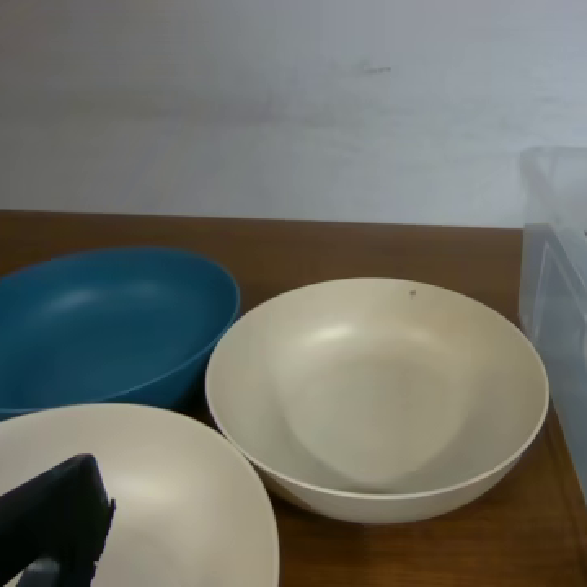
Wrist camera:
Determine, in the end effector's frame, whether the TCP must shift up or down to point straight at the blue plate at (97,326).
down

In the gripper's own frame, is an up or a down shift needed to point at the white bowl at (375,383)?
down

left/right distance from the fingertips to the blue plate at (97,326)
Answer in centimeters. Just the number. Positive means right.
-21.7

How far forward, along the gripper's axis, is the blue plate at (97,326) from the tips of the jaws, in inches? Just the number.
11.8

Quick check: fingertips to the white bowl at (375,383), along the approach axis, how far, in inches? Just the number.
9.3

